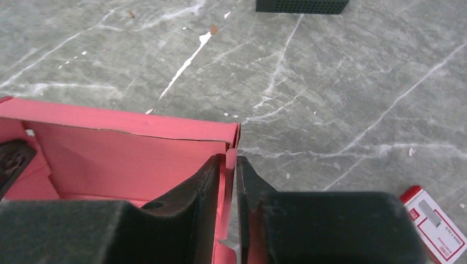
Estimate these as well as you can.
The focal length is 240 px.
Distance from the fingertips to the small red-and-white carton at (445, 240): twenty-five centimetres.
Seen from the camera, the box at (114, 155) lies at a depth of fifteen centimetres.
